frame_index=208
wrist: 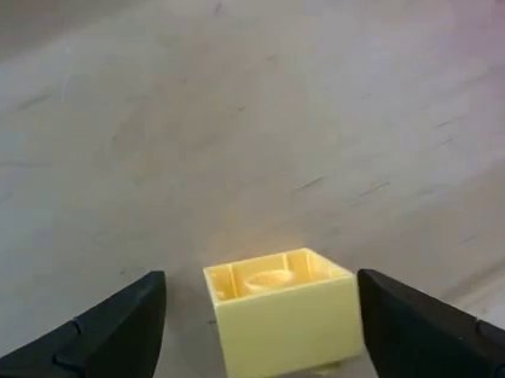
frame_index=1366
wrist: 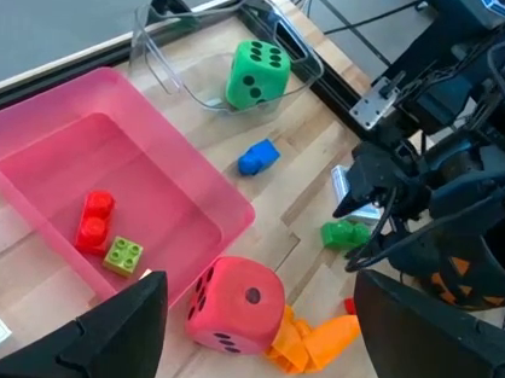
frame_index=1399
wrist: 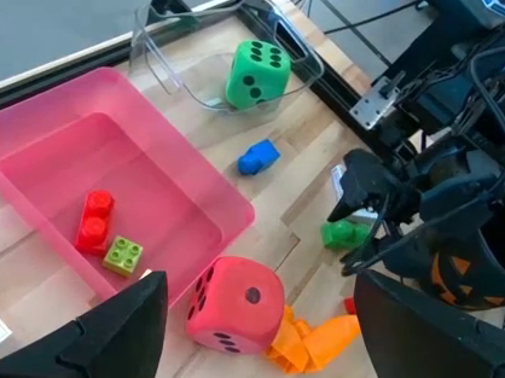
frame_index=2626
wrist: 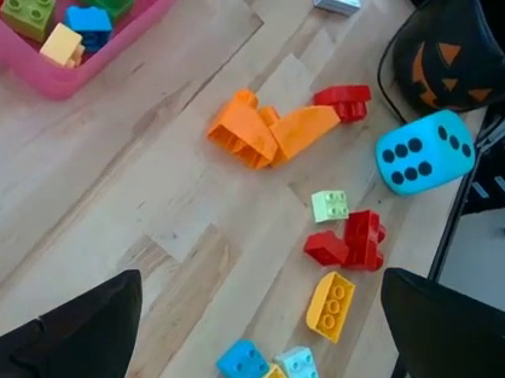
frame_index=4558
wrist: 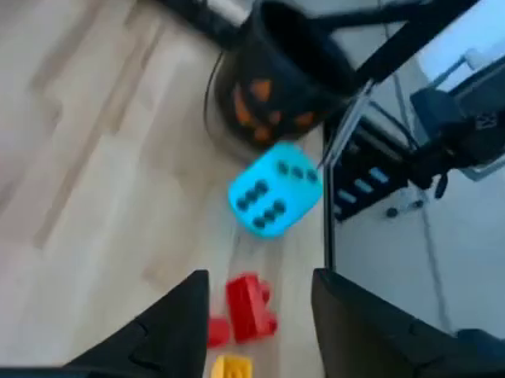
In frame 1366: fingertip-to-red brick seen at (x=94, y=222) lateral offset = left: 149 millimetres
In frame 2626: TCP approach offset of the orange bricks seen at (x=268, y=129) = 293 millimetres
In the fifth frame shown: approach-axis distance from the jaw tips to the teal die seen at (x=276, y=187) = 308 millimetres
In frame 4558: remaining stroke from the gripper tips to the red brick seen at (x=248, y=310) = 227 millimetres
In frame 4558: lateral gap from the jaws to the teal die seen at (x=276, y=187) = right: 39 millimetres
